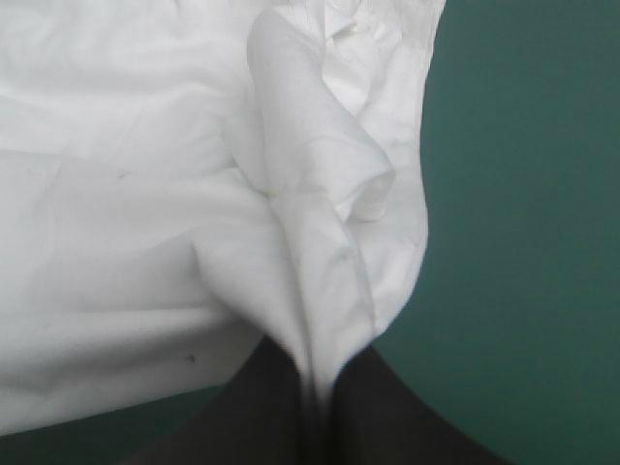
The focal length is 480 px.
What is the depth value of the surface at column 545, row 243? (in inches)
11 in
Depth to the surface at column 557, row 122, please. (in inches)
11 in
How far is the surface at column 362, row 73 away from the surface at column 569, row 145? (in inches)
5 in
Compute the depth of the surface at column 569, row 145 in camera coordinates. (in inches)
11 in
